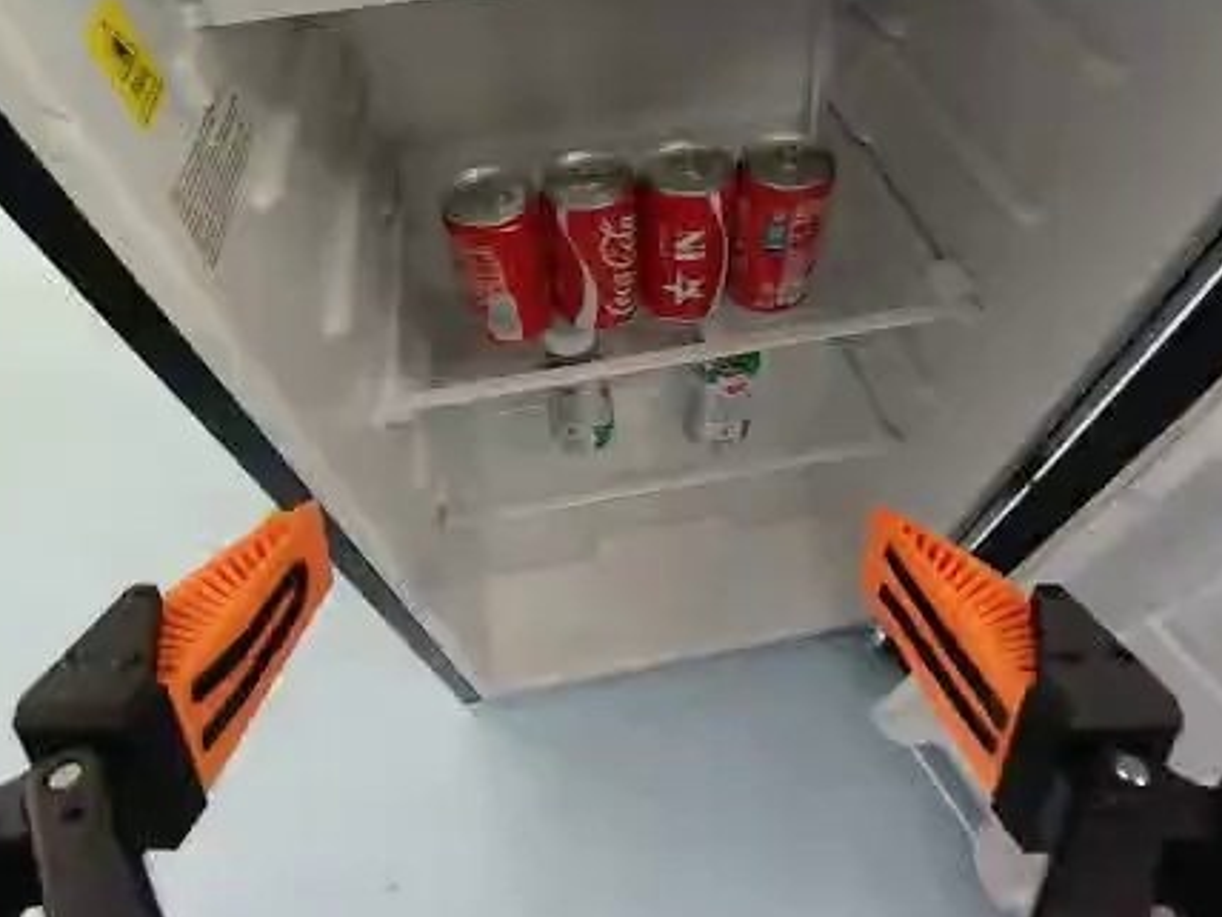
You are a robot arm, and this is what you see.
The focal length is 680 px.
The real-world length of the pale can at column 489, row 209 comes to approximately 11.0cm.
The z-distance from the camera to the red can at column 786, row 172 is 38.7cm.
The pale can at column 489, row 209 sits 38.2cm from the camera.
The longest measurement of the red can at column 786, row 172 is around 10.5cm.
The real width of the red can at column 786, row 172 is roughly 4.8cm.
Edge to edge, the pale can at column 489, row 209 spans 5.3cm.
